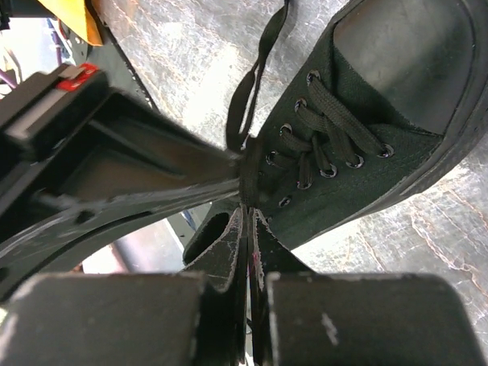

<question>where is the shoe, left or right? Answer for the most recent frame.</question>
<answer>Right</answer>
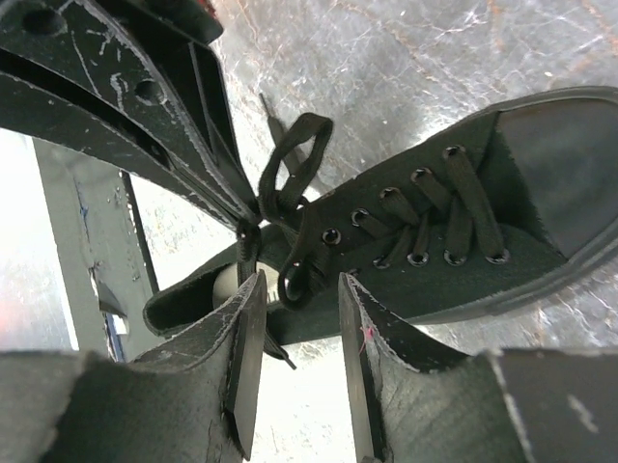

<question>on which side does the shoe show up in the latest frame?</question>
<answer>Right</answer>
